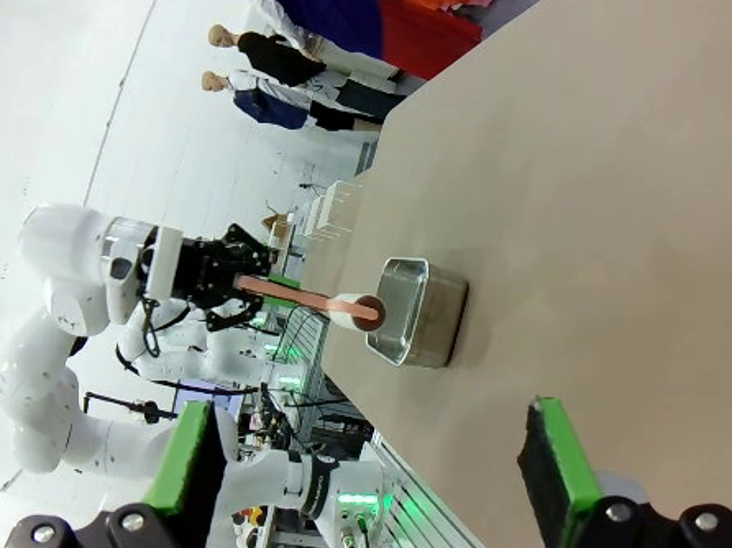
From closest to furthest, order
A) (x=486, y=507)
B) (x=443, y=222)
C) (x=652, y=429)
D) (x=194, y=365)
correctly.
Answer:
(x=652, y=429)
(x=486, y=507)
(x=443, y=222)
(x=194, y=365)

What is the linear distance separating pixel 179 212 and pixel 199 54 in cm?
123.8

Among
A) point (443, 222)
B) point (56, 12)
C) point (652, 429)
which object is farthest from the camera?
point (56, 12)

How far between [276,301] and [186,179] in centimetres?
399.5

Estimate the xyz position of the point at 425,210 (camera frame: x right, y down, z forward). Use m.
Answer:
(0.090, -0.095, 0.887)

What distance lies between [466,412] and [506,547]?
0.166 meters

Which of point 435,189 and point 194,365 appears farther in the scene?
point 194,365

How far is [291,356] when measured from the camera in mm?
2701

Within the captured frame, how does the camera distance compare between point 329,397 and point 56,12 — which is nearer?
point 329,397

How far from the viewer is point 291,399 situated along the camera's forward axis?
2.207 m

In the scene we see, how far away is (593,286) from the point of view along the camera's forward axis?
1.472 feet

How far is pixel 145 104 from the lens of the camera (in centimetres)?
419.5

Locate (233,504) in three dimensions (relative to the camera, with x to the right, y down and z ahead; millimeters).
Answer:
(-246, 427, 1030)

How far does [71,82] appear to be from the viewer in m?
3.968

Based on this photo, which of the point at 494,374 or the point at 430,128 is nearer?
the point at 494,374

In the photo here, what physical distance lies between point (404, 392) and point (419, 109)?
0.549m

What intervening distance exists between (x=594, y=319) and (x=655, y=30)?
0.250 metres

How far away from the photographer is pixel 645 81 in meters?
0.436

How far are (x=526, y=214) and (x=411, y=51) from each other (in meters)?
2.277

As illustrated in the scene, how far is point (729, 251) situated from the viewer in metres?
0.318

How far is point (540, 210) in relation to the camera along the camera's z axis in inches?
22.03

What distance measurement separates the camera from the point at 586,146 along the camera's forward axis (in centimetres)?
50.4

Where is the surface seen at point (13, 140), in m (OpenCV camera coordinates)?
(-2.669, -0.995, 3.877)
